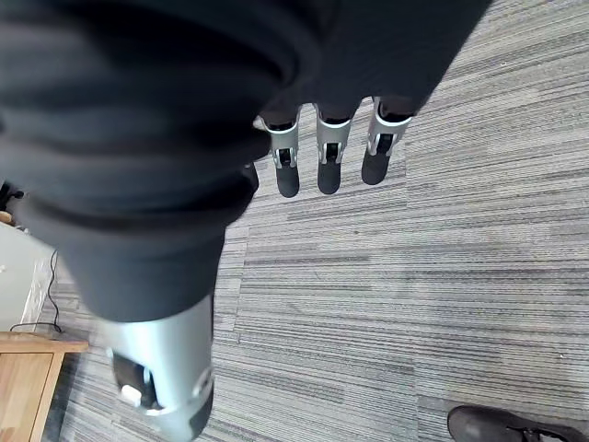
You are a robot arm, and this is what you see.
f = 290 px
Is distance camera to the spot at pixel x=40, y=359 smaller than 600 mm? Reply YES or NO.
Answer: NO
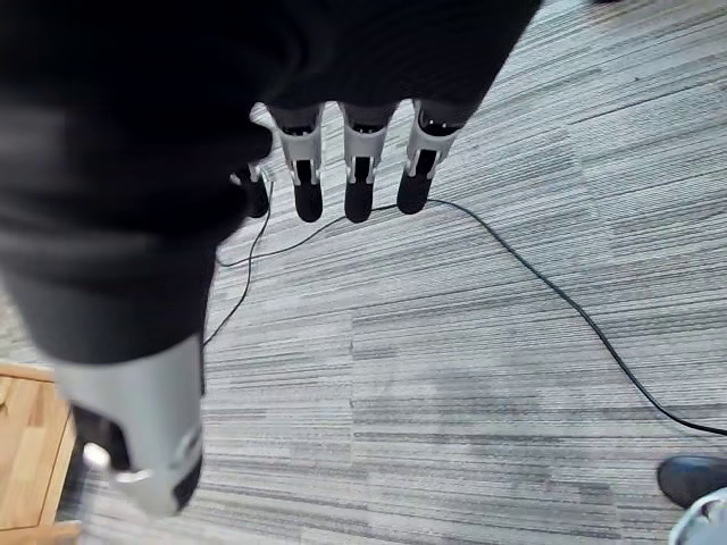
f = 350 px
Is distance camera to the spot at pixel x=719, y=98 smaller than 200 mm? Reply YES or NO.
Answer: NO
